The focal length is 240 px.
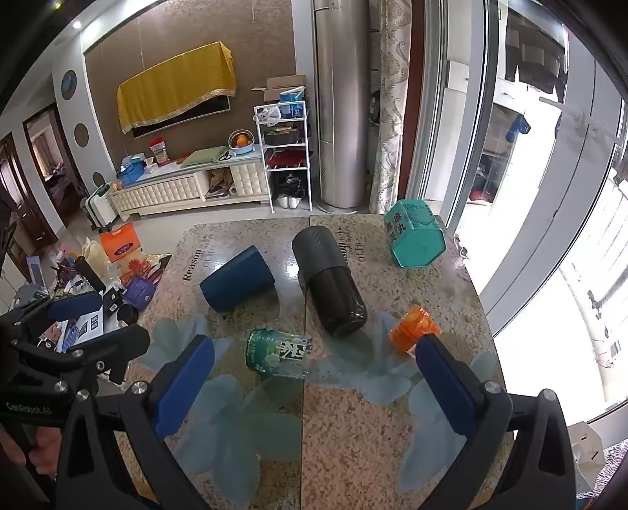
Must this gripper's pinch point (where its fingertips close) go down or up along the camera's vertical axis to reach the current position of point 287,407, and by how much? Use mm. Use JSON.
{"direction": "down", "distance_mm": 155}

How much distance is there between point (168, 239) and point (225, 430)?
1866 mm

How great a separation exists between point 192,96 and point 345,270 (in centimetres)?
194.4

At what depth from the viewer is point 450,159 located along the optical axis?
1.367m

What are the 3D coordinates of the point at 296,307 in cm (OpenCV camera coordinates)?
(-3.2, 6.8, 39.2)

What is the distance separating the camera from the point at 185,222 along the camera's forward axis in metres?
1.839

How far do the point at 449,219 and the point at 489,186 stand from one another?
97.6 cm

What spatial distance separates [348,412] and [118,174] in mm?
2627

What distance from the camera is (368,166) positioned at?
5.366 feet

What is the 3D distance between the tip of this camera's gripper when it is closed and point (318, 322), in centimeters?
24.8

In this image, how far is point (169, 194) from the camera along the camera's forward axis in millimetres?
1798

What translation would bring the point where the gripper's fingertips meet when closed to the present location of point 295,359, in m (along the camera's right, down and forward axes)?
(-0.026, 0.074, 0.144)

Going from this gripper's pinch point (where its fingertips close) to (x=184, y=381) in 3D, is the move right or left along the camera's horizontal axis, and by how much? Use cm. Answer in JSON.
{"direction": "left", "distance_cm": 5.3}

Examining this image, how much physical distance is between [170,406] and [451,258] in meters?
0.512

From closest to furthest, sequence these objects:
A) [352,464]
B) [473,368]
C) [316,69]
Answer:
[352,464], [473,368], [316,69]

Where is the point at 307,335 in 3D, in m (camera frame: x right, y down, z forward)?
(-0.013, 0.105, 0.357)

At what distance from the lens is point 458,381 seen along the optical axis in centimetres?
7.1

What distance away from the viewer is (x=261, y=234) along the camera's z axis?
1.708 feet

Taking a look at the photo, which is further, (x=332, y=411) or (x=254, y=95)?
(x=254, y=95)

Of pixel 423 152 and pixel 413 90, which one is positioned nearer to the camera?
pixel 413 90

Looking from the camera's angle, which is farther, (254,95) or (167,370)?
(254,95)

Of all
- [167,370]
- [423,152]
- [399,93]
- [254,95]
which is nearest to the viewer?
[167,370]

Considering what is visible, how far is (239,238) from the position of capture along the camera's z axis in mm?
515

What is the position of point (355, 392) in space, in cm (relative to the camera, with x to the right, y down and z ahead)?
(5.4, 17.2, 29.5)

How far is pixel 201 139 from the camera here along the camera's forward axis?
169.3 centimetres

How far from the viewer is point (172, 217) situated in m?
1.917

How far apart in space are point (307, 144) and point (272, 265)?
1361mm
